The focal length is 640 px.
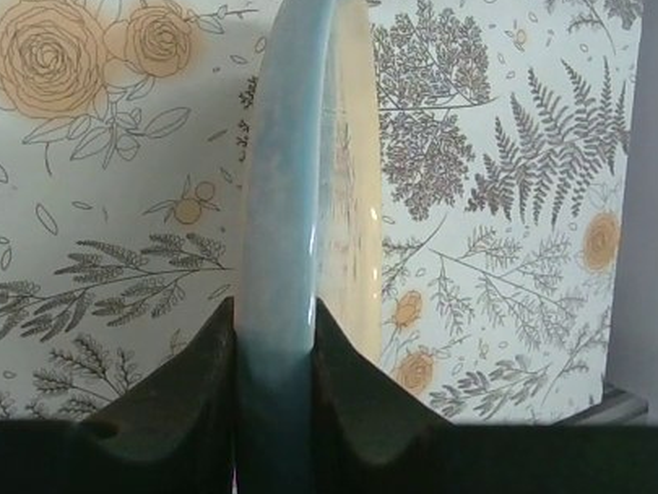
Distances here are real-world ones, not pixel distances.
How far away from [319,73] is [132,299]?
0.157 metres

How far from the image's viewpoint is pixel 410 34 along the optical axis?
1.006ft

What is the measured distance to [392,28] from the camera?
0.299 metres

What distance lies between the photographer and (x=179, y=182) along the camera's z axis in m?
0.250

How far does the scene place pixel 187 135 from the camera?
24.8 cm

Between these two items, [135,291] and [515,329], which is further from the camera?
[515,329]

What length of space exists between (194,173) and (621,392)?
408 mm

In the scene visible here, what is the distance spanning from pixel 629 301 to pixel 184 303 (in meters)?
0.371

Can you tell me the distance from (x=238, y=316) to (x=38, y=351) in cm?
15.0

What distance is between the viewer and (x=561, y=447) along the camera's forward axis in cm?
3.5

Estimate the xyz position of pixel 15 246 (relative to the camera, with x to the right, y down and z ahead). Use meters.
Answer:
(-0.111, 0.000, 0.217)

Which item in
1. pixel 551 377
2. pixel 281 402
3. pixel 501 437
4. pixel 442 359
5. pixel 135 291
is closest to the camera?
pixel 501 437

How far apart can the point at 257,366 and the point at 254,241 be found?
0.85 inches

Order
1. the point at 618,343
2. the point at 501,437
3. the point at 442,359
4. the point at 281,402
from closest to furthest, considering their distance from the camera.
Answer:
the point at 501,437
the point at 281,402
the point at 442,359
the point at 618,343

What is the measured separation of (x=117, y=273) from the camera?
0.793 feet

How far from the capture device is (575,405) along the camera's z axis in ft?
1.517

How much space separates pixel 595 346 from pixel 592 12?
224 millimetres

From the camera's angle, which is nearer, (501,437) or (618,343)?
(501,437)

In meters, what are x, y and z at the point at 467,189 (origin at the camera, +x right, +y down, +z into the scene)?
(0.074, -0.031, 0.351)

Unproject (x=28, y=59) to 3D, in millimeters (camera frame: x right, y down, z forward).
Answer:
(-102, -64, 208)

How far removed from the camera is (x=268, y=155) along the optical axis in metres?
0.115

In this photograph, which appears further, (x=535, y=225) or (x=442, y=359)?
(x=535, y=225)

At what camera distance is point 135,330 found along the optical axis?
0.824 feet
